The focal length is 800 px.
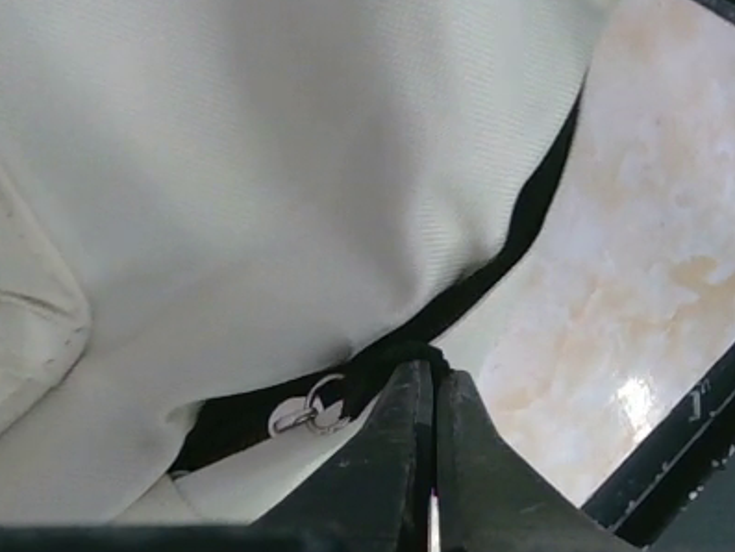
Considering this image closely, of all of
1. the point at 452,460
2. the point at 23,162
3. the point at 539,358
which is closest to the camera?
the point at 452,460

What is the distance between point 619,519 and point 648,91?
165 mm

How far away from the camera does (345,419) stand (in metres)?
0.163

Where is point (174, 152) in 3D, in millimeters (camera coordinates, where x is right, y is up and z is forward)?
(-39, 25, 168)

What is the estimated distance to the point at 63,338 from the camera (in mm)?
165

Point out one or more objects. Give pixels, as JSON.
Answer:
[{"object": "small metal ring", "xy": [311, 404]}]

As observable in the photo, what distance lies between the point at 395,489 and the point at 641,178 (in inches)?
9.29

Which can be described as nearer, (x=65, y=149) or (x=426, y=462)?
(x=426, y=462)

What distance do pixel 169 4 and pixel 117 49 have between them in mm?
13

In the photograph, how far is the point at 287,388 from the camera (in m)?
0.168

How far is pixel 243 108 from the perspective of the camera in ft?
0.547

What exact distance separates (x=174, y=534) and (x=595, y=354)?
0.271 metres

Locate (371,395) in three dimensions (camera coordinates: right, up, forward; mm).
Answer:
(1, -24, 163)

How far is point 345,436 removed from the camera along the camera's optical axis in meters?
0.164

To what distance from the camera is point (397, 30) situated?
0.151 meters

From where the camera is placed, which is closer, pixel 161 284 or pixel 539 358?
pixel 161 284

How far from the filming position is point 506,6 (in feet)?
0.502

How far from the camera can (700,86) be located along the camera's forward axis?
30.6cm
